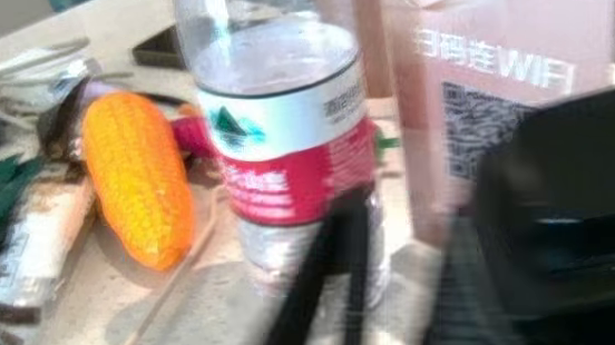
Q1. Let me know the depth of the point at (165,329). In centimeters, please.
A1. 33.9 cm

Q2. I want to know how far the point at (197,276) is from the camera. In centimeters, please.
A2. 36.9 cm

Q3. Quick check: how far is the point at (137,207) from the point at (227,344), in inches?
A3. 3.6 in

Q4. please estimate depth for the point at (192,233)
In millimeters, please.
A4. 379 mm

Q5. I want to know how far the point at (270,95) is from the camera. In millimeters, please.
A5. 257 mm

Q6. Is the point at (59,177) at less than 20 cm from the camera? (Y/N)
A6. N

